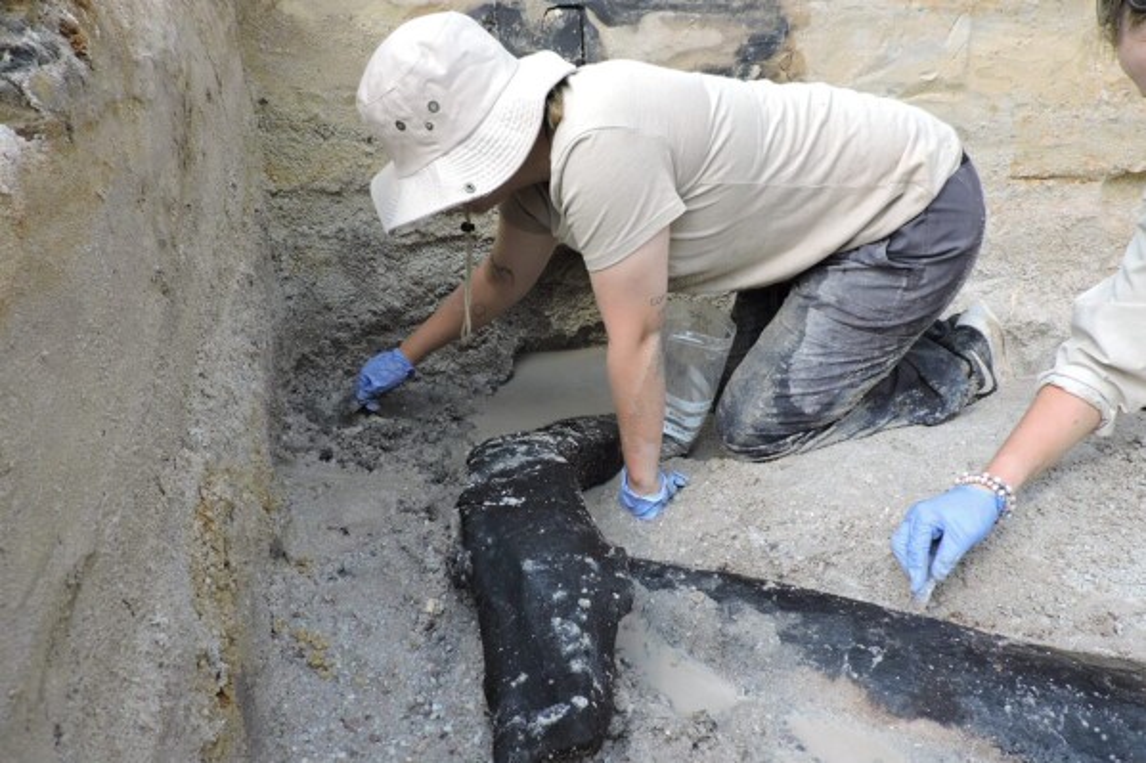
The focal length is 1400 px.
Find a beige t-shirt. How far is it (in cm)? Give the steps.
Position in the image: (731, 173)
Edges: (502, 207), (957, 165)
Apparent size = √((957 − 502)² + (207 − 165)²) = 457 px
True size ≈ 62.4 cm
Distance = focal length × true size / apparent size = 1400 × 62.4 / 457 = 191.2 cm
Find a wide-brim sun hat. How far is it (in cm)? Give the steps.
Position in the image: (450, 113)
Edges: (381, 220), (496, 41)
Apparent size = √((496 − 381)² + (220 − 41)²) = 213 px
True size ≈ 25.9 cm
Distance = focal length × true size / apparent size = 1400 × 25.9 / 213 = 170.2 cm
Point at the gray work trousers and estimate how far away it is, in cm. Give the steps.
Position in the image: (858, 337)
Edges: (727, 444), (984, 226)
Apparent size = √((984 − 727)² + (444 − 226)²) = 337 px
True size ≈ 50.6 cm
Distance = focal length × true size / apparent size = 1400 × 50.6 / 337 = 210.2 cm
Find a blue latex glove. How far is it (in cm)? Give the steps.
Position in the image: (946, 528)
Edges: (903, 568), (990, 492)
Apparent size = √((990 − 903)² + (568 − 492)²) = 116 px
True size ≈ 14.8 cm
Distance = focal length × true size / apparent size = 1400 × 14.8 / 116 = 178.6 cm
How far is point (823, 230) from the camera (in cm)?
200.8
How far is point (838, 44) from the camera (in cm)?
235.1
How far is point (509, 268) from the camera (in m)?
2.09
